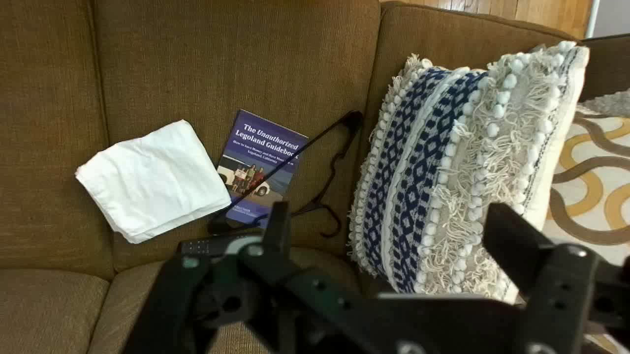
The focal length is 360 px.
[request] I'd like the distance from the camera to the spot at pixel (485, 312). (Unit: inches) Tell me briefly.
[reply] Depth: 3.6 inches.
[request] I'd like the distance from the camera to the spot at pixel (293, 237). (Unit: inches) Tell me briefly.
[reply] Depth: 33.1 inches.
[request] I'd like the distance from the camera to the spot at pixel (137, 110). (Unit: inches) Tell me briefly.
[reply] Depth: 27.7 inches.
[request] I'd like the distance from the camera to the spot at pixel (149, 118). (Unit: inches) Tell me briefly.
[reply] Depth: 28.0 inches.
[request] I'd like the distance from the camera to the spot at pixel (104, 155). (Unit: inches) Tell me briefly.
[reply] Depth: 27.0 inches.
[request] I'd like the distance from the camera to the spot at pixel (175, 297). (Unit: inches) Tell me briefly.
[reply] Depth: 3.6 inches.
